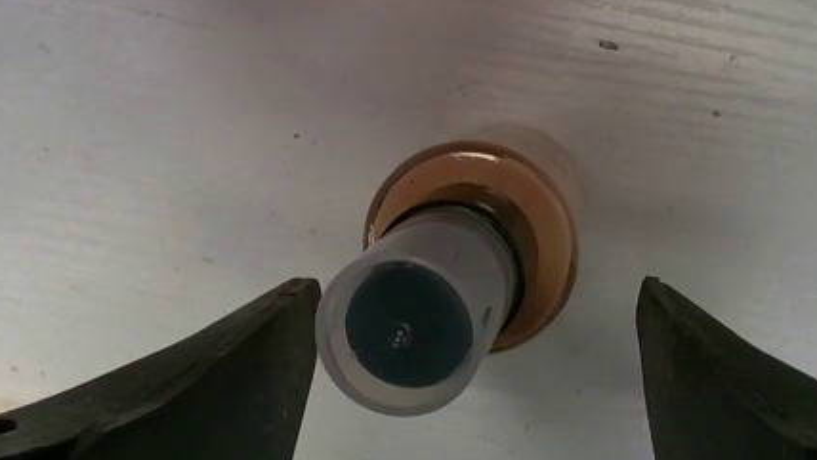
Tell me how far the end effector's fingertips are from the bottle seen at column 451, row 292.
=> Around 6.9cm
